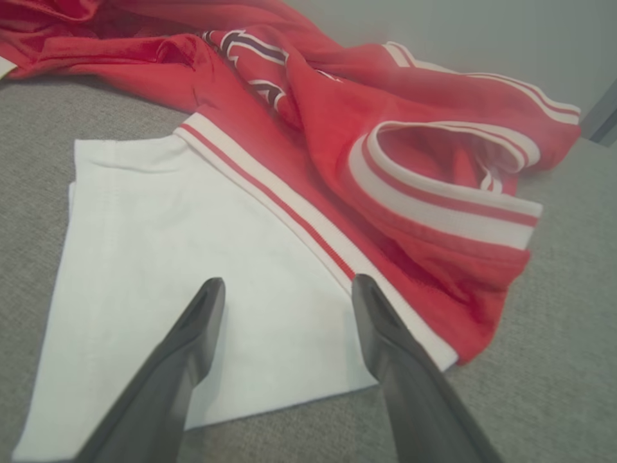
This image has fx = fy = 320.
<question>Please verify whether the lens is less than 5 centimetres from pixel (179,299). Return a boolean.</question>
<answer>False</answer>
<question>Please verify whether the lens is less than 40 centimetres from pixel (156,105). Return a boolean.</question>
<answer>True</answer>
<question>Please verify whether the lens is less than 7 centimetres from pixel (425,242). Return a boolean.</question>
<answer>False</answer>
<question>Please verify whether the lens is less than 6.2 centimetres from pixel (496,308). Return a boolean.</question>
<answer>False</answer>
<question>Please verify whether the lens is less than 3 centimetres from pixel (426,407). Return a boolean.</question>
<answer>False</answer>
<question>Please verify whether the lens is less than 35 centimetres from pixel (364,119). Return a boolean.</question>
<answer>True</answer>
